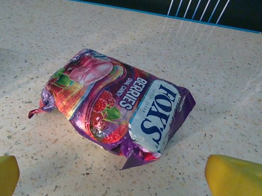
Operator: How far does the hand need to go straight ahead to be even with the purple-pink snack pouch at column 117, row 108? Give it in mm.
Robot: 64
